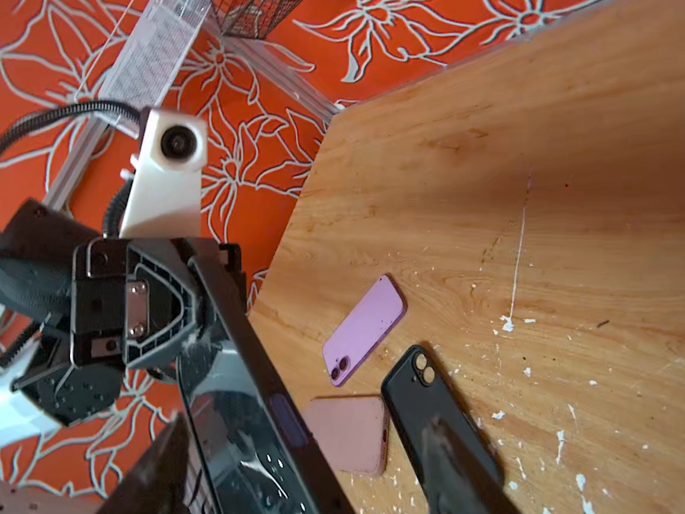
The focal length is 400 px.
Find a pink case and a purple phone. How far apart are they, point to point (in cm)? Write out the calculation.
Pink case: pixel (350, 440), depth: about 46.2 cm
Purple phone: pixel (365, 328), depth: about 52.9 cm
Offset in the image plane: about 10.7 cm
Depth offset = 52.9 - 46.2 = 6.7 cm
Total distance = sqrt(offset in the image plane^2 + depth offset^2) = sqrt(10.7^2 + 6.7^2) = 12.6 cm
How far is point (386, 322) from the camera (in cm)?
50.4
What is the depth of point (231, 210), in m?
0.883
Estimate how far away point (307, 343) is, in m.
0.634
